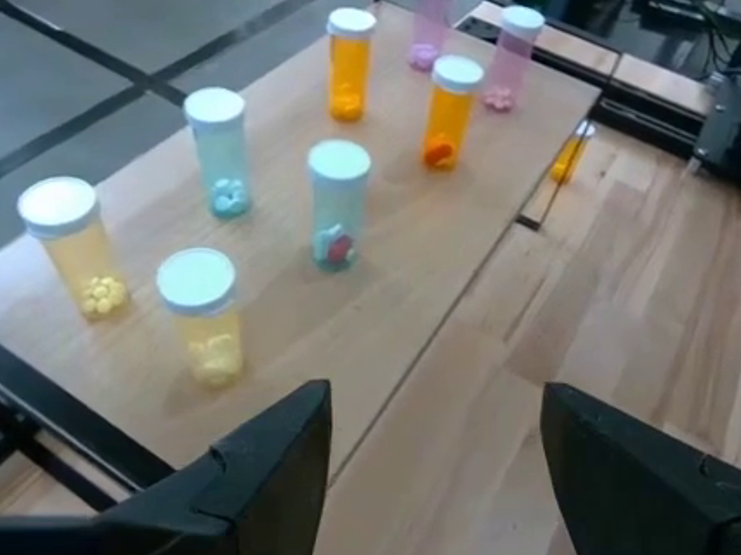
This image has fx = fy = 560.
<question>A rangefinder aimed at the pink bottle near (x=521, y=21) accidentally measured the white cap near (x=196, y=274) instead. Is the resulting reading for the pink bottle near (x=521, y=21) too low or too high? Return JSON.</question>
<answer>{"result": "too low"}</answer>
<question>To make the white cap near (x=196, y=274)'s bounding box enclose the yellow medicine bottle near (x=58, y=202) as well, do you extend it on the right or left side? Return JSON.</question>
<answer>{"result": "left"}</answer>
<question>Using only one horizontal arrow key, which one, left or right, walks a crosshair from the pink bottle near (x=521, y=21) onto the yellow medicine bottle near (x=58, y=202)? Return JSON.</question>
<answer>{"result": "left"}</answer>
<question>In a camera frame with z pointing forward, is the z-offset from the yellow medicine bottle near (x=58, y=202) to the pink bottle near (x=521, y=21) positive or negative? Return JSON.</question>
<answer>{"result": "positive"}</answer>
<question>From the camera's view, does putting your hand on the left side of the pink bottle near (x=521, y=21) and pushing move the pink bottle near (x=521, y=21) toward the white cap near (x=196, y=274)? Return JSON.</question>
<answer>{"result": "no"}</answer>
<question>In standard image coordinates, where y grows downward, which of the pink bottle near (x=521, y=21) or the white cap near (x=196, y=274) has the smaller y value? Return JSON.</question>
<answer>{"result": "the pink bottle"}</answer>
